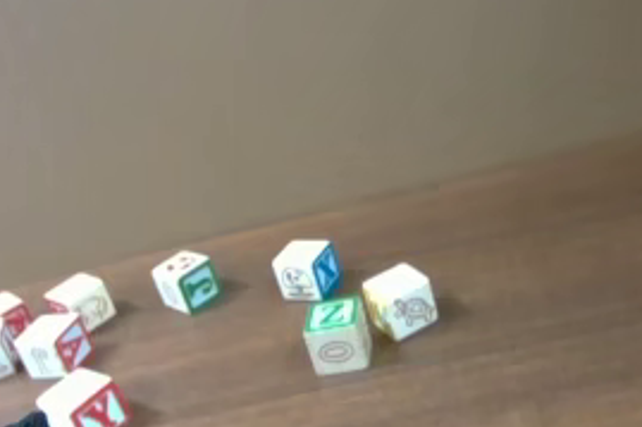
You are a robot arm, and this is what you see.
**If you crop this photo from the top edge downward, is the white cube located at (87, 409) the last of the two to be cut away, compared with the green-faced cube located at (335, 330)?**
Yes

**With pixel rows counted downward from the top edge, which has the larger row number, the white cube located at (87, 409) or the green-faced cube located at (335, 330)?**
The white cube

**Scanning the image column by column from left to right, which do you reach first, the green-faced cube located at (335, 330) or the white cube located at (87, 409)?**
The white cube

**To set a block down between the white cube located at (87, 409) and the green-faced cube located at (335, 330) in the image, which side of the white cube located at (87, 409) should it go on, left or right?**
Right

